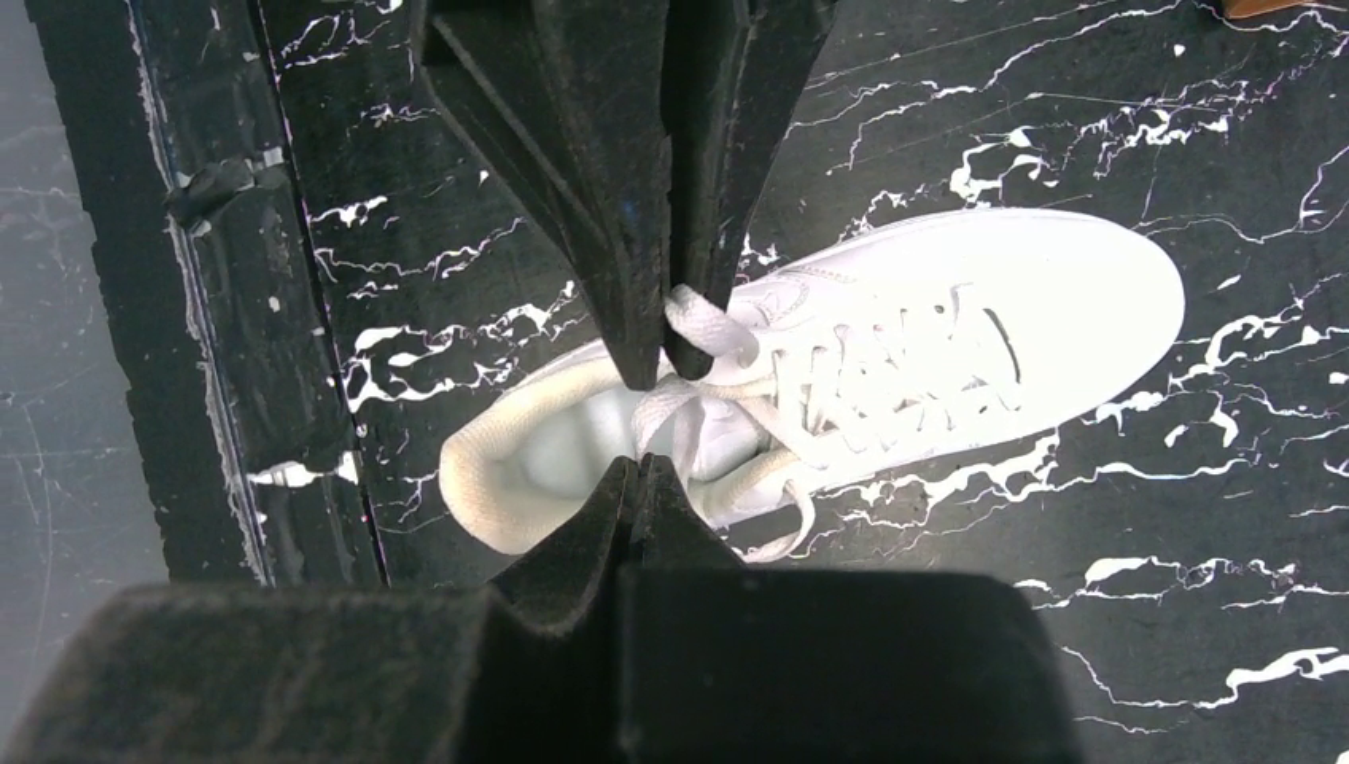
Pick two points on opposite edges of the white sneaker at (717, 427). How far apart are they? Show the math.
Physical size ~ 26.2 cm
Edge pixels: (482, 540), (1129, 232)
Size in the image = sqrt((1129 - 482)**2 + (540 - 232)**2) = 717 px
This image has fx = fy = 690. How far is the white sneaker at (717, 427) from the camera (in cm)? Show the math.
Distance from the camera = focal length * physical size / size in the image = 690 * 26.2 / 717 = 25.2 cm
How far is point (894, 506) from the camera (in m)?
0.315
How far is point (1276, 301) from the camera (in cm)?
29.2
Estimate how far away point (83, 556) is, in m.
0.373
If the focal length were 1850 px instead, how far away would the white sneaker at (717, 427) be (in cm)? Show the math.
Distance from the camera = focal length * physical size / size in the image = 1850 * 26.2 / 717 = 67.6 cm
